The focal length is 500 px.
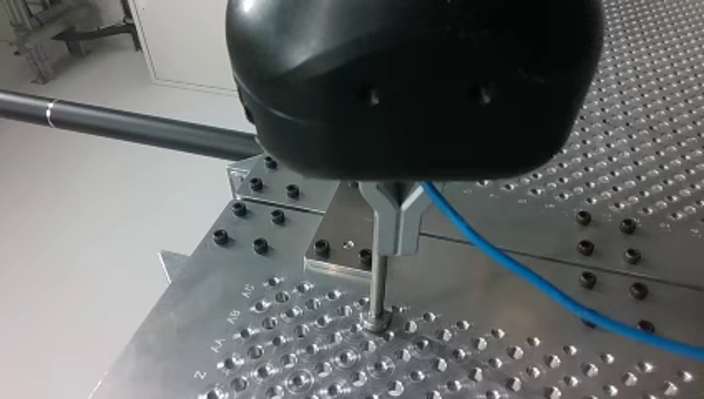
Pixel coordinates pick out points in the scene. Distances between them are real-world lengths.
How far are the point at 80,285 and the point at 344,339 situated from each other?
1.185 m

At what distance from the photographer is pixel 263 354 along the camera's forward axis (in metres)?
0.283

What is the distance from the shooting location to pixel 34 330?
3.813ft

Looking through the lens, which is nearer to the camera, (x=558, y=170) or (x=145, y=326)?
(x=145, y=326)

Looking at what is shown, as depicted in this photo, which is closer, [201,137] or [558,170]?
[558,170]

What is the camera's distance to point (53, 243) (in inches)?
53.43

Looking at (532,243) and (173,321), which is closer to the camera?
(173,321)

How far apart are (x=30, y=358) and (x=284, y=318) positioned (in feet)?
3.537

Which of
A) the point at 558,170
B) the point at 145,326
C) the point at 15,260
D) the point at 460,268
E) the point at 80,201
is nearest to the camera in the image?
the point at 145,326

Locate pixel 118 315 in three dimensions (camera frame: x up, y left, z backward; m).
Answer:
(-0.247, 0.561, -1.198)

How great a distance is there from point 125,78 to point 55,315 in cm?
109.1

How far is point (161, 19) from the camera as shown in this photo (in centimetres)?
172.5

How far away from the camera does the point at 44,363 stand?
1.098 m

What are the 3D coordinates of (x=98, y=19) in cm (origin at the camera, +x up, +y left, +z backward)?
(78.4, 105.5, -207.9)

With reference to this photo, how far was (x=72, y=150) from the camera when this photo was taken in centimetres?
165.1

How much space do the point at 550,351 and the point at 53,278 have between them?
1314 mm

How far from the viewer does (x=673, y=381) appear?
273mm

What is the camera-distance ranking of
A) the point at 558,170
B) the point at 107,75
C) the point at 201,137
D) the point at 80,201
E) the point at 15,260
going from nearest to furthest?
the point at 558,170 → the point at 201,137 → the point at 15,260 → the point at 80,201 → the point at 107,75

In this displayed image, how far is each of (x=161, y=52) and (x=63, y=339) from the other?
1.094 metres

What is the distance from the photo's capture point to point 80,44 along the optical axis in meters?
2.066

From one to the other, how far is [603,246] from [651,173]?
11.0 cm

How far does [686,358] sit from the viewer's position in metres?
0.283

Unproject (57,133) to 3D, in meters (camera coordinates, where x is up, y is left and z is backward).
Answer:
(0.260, 1.012, -1.718)
